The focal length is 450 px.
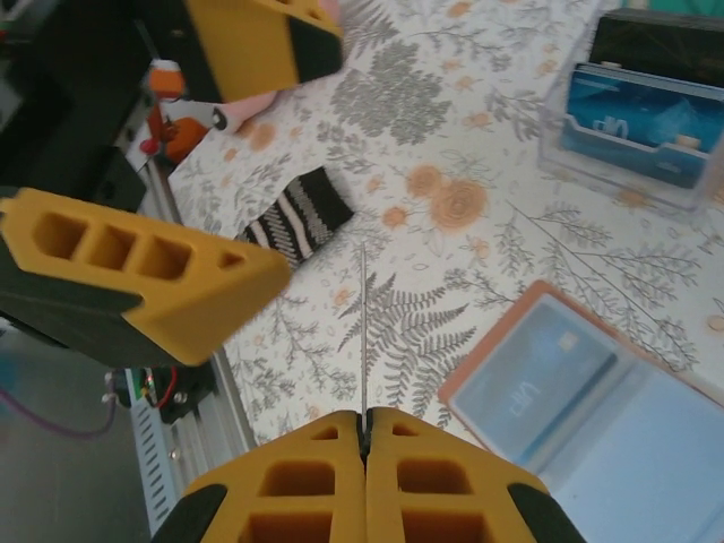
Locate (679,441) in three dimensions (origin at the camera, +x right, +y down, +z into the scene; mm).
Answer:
(158, 85, 220)

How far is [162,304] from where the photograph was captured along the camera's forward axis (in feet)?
0.331

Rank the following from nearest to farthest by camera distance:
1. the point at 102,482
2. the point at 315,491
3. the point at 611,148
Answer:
the point at 315,491, the point at 611,148, the point at 102,482

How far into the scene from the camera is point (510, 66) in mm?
371

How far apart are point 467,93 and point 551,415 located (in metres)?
0.271

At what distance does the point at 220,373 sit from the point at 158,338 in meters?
0.337

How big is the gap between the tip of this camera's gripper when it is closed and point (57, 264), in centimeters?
7.7

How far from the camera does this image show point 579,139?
296 mm

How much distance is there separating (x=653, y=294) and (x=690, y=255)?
0.100 ft

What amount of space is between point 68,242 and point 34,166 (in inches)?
1.74

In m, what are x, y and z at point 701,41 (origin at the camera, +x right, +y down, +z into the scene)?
(0.180, -0.122, 0.235)

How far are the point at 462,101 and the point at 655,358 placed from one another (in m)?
0.253

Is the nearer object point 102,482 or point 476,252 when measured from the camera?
point 476,252

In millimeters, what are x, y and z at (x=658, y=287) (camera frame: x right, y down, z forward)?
(172, 10, 258)

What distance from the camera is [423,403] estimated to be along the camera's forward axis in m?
0.309

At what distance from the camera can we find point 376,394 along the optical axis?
331mm

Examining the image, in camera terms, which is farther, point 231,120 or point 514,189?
point 231,120

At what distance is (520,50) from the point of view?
37.1cm

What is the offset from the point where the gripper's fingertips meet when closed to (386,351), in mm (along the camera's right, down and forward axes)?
(17, 27, 246)

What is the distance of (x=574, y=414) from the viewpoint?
0.819 ft

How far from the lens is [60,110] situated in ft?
0.464

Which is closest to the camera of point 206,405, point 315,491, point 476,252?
point 315,491

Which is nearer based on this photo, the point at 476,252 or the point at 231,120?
the point at 476,252

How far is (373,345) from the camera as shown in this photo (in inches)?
13.66

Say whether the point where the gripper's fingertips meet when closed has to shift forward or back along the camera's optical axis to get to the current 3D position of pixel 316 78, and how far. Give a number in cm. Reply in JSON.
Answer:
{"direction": "forward", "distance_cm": 8.6}

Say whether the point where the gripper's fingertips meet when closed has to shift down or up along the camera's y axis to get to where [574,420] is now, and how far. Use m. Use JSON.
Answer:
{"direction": "down", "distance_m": 0.050}

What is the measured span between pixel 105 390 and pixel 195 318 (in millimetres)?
504
